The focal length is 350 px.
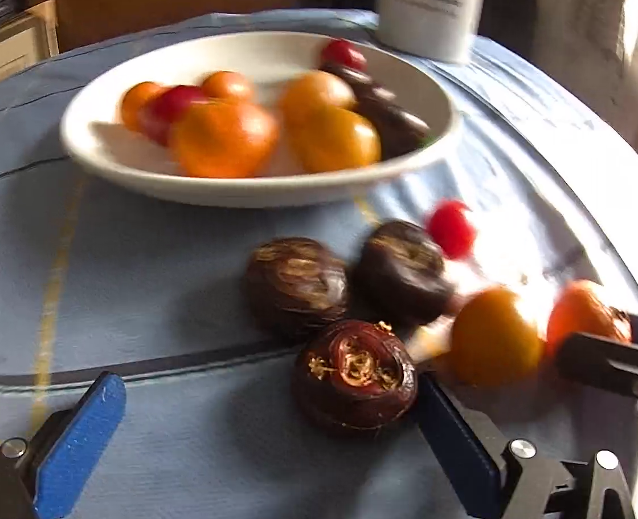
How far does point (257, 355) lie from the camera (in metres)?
0.123

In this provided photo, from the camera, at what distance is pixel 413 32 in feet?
1.217

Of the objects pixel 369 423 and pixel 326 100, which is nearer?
pixel 369 423

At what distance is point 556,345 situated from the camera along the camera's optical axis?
117 millimetres

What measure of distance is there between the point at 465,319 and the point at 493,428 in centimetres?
4.4

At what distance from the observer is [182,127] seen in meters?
0.138

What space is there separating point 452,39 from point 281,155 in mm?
355

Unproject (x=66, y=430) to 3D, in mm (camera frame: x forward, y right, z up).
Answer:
(62, -61, -42)

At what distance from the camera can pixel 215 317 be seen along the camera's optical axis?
13.0cm

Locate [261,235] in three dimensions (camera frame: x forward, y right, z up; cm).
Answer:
(16.0, -2.6, 1.1)

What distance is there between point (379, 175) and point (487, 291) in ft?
0.201

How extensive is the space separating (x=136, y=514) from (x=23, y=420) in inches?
2.39

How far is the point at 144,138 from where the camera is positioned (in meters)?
0.195

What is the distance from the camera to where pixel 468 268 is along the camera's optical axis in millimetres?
161

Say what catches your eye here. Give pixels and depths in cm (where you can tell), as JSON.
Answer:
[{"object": "dark brown water chestnut", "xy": [355, 386]}, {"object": "small red tomato", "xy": [452, 228], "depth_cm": 14.7}, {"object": "white oval bowl", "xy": [136, 169]}, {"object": "blue checked cloth", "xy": [170, 506], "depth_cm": 8.3}, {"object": "yellow-orange fruit", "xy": [494, 335], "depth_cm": 10.6}, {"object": "orange", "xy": [582, 312]}]

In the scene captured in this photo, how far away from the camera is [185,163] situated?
0.465 ft

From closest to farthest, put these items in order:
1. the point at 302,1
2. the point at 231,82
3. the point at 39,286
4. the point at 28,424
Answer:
the point at 28,424 → the point at 39,286 → the point at 231,82 → the point at 302,1
